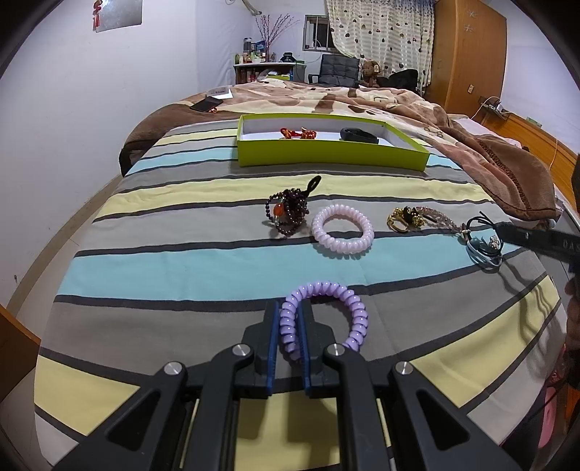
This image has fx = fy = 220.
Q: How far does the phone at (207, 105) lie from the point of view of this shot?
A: approx. 0.729 metres
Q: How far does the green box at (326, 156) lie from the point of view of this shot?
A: approx. 0.257 metres
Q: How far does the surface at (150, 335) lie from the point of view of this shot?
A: approx. 0.109 metres
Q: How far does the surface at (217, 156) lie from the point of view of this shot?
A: approx. 0.276 metres
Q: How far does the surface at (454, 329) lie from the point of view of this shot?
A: approx. 0.114 metres
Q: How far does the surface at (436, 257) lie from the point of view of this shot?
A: approx. 0.164 metres
